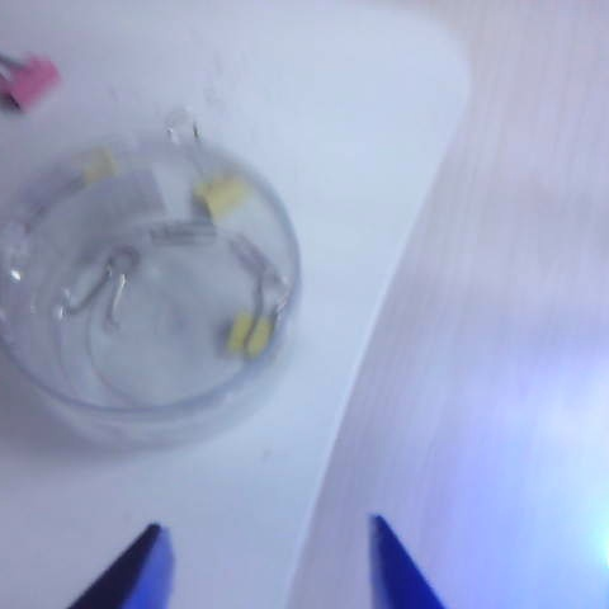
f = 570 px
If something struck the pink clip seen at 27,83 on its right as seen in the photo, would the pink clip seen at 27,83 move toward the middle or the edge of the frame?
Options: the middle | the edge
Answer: the edge
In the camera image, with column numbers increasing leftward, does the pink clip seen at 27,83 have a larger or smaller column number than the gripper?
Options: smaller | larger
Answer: larger
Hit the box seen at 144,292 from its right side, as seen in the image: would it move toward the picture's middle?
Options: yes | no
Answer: no
